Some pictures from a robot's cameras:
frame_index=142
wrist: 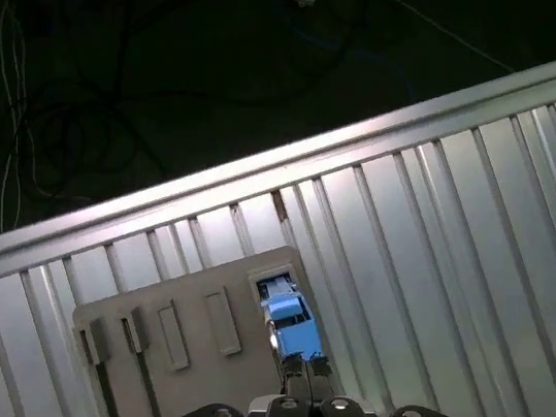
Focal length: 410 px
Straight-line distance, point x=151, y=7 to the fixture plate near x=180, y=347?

Approx. 116.4 cm.

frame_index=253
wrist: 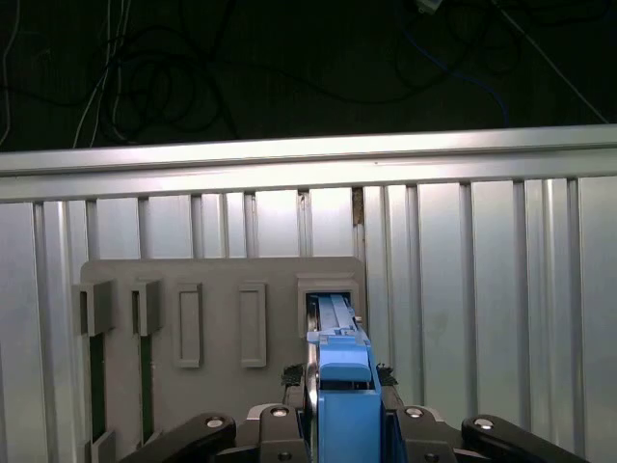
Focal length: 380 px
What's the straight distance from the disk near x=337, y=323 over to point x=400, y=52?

Approx. 111.6 cm.

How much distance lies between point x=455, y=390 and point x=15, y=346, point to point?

Approx. 33.3 cm.

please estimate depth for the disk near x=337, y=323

Approx. 17.5 cm.

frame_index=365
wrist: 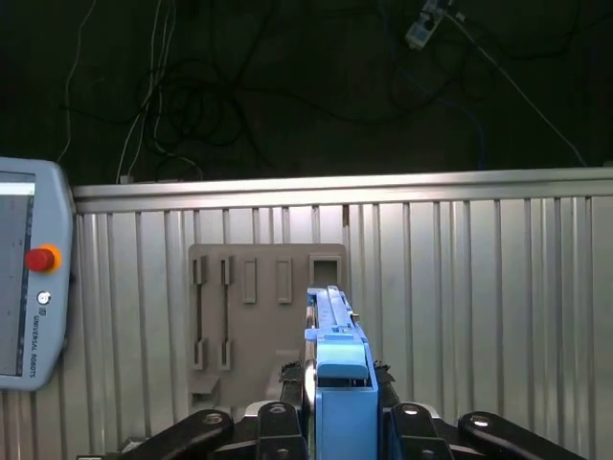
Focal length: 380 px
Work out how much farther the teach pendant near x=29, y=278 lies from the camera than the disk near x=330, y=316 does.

Approx. 28.7 cm.

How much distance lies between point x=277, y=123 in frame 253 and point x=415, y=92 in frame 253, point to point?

Approx. 41.5 cm.

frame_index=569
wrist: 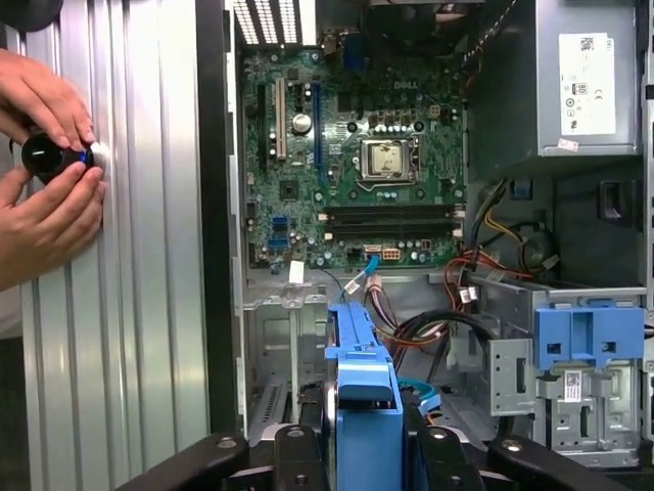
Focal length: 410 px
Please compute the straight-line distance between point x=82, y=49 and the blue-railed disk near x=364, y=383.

Approx. 51.9 cm.

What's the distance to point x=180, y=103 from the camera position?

Approx. 46.3 cm.

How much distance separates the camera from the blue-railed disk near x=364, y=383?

Approx. 12.6 cm.

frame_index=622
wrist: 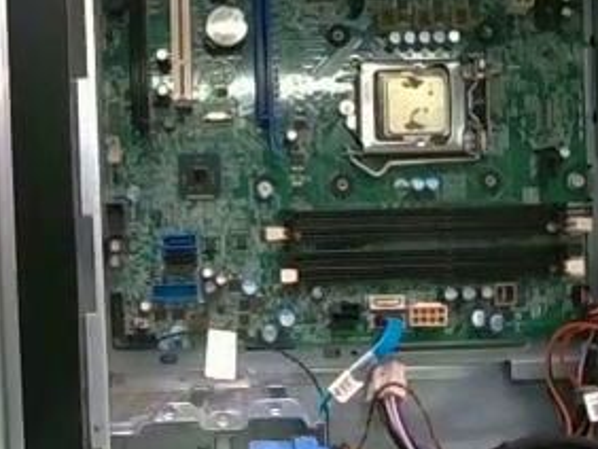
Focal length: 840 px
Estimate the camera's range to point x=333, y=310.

Approx. 41.3 cm.

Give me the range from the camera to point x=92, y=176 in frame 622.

Approx. 27.2 cm.

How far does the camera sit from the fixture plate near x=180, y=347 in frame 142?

Approx. 34.7 cm.

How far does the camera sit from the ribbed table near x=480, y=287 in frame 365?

Approx. 49.8 cm.

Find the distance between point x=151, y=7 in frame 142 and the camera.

Approx. 121.5 cm.

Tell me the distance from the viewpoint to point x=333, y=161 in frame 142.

Approx. 38.1 cm.

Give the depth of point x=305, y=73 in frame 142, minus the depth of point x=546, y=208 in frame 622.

81.2 cm.

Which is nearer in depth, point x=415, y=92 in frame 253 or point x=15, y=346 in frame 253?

Point x=15, y=346 in frame 253.

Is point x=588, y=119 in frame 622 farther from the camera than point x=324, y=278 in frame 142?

Yes.

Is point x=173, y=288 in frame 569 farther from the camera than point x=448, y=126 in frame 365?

No.

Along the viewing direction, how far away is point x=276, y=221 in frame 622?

Approx. 42.1 cm.

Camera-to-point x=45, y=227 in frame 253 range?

Approx. 28.3 cm.

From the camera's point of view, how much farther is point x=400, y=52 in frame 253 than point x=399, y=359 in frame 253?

Approx. 81.5 cm.

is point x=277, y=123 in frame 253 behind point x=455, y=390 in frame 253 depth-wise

Yes.

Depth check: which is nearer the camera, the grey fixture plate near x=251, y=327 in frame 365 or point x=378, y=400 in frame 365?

Point x=378, y=400 in frame 365.

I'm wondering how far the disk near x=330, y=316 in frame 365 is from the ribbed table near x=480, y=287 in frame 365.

Approx. 38.1 cm.

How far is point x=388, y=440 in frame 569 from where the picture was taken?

Approx. 12.2 cm.

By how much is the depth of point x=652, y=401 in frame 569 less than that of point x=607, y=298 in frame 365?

18.3 cm.

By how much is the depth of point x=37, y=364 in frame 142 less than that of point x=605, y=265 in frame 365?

13.9 cm.

